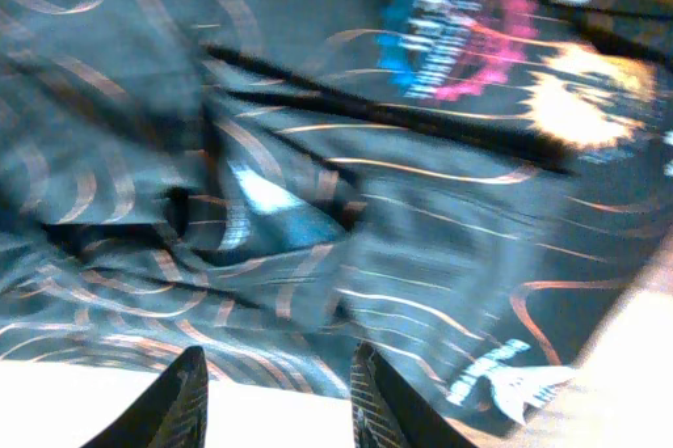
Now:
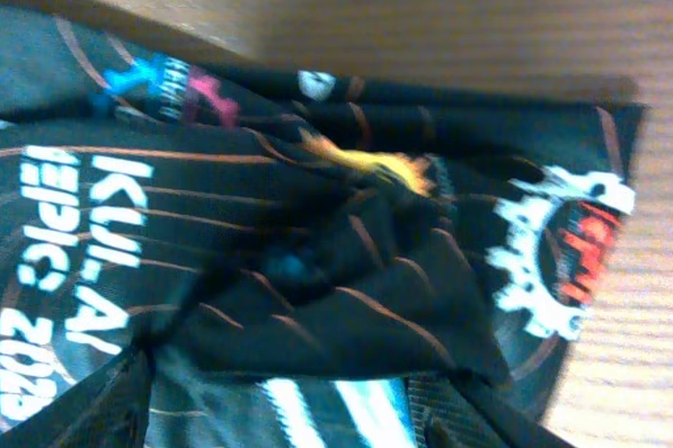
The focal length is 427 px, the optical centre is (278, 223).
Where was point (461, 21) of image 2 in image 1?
out of view
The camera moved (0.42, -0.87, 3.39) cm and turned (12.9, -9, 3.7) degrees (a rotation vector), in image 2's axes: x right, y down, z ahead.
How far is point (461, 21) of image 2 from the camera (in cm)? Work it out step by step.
Same point in image 1: out of view, so can't triangulate
Depth ≈ 10.5 cm
